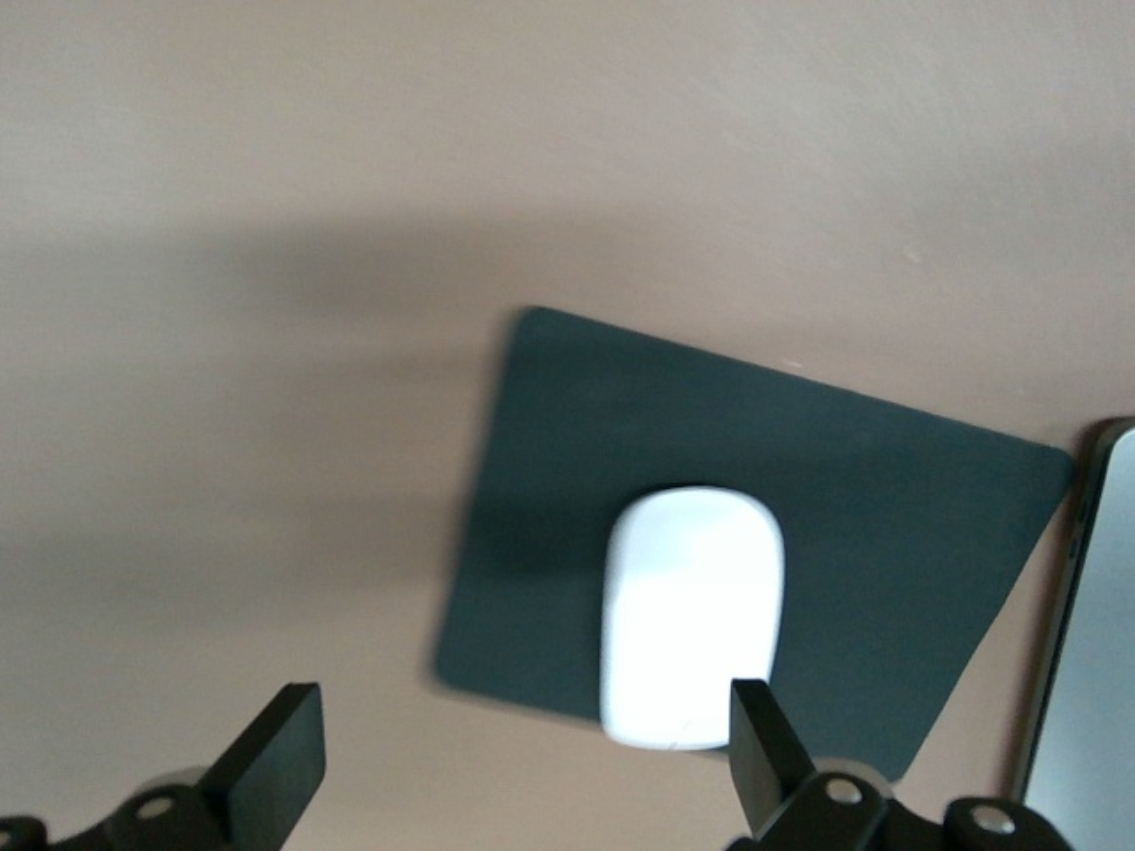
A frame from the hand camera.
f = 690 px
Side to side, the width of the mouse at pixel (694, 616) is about 6.4cm.
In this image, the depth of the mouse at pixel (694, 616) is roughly 23.8cm.
